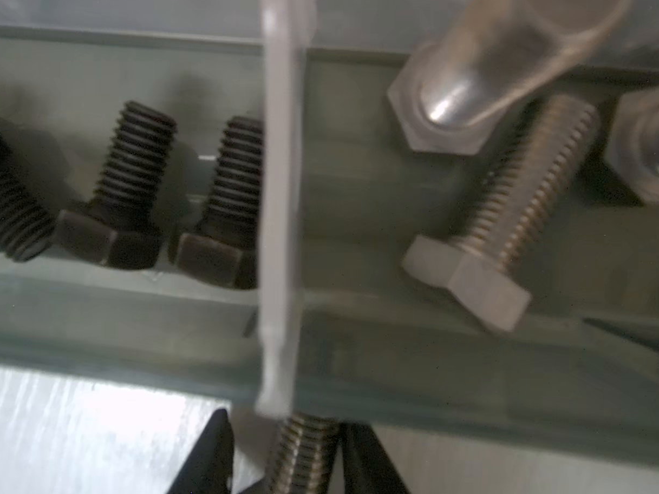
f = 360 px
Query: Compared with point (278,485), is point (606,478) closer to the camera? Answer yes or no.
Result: No
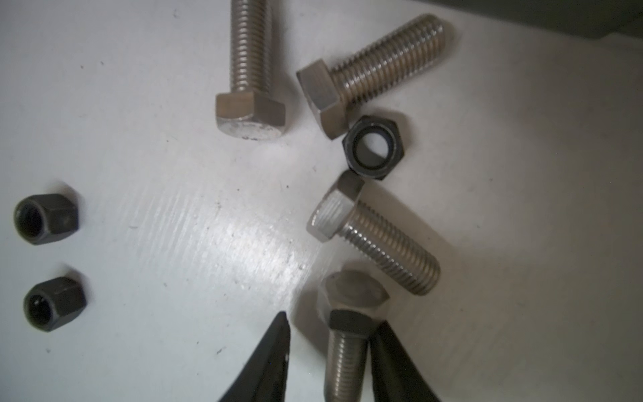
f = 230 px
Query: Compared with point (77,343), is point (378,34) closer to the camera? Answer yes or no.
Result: Yes
